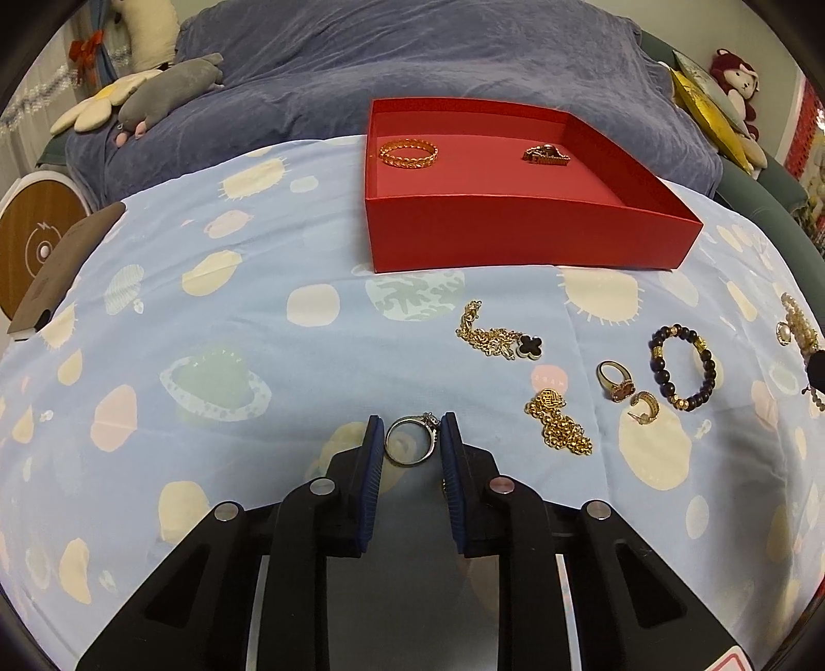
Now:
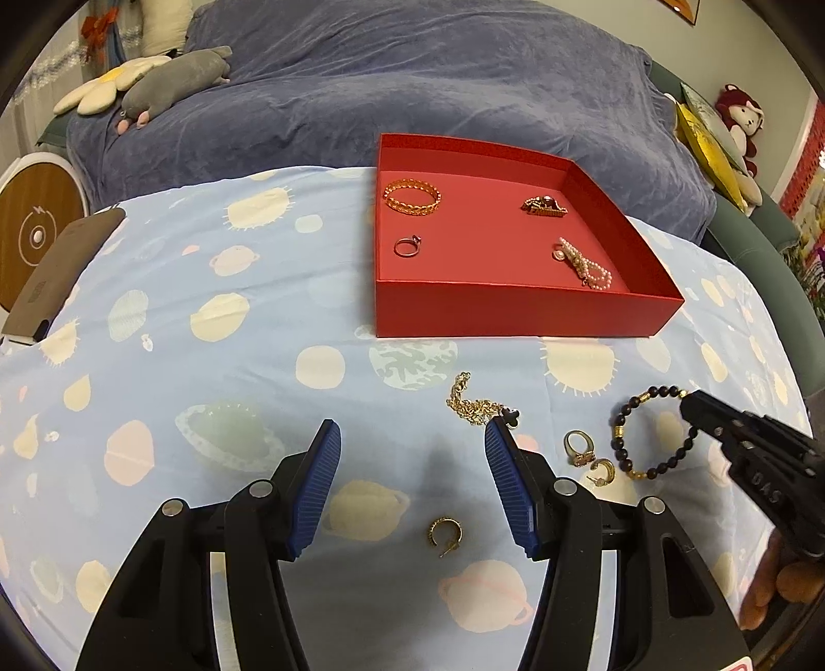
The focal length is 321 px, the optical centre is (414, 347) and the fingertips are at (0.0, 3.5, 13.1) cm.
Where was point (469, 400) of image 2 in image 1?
[482, 329]
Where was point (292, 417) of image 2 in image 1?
[281, 359]
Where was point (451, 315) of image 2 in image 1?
[453, 237]
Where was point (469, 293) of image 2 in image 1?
[469, 213]
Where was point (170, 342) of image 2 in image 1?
[161, 304]
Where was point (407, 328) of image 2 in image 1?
[406, 257]
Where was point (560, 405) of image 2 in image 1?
[586, 334]
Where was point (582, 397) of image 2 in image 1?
[610, 326]
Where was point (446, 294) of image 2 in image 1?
[444, 215]
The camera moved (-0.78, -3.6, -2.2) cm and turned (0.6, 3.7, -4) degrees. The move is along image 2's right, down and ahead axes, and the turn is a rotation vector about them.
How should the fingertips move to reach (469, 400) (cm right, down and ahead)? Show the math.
Same point in image 1: (482, 329)
Lens distortion: small
With the camera's turn undone = (482, 329) rotated by (-0.6, -3.7, 4) degrees = (462, 337)
Parallax in y = 337 - 400 = -63 px
Pixels from centre = 337 - 347 = -10 px
Depth = (focal length * move down - pixels from centre * move ahead) / parallax = (321 * (-3.6) - (-10) * (-2.2)) / (-63) = (-1155.6 - 22) / (-63) = -1177.6 / (-63) = 18.7 cm
Right of the camera = (x - centre x) * depth / focal length = (469 - 414) * 18.7 / 321 = 3.2 cm
Down from the camera = (y - centre y) * depth / focal length = (400 - 347) * 18.7 / 321 = 3.1 cm
Offset = (right, down, depth) - fingertips = (3.2, 3.1, 18.7) - (0.0, 3.5, 13.1) = (3.2, -0.4, 5.6) cm
Between the fingers? no
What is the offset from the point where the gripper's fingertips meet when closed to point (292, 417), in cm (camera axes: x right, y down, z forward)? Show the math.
Same point in image 1: (281, 359)
Lens distortion: too large to triangulate
Depth ~ 16.3 cm
Right of the camera ~ -6.7 cm
Down from the camera ~ 3.9 cm
Offset = (right, down, depth) - fingertips = (-6.7, 3.9, 16.3) - (0.0, 3.5, 13.1) = (-6.7, 0.4, 3.2) cm
Between the fingers? no
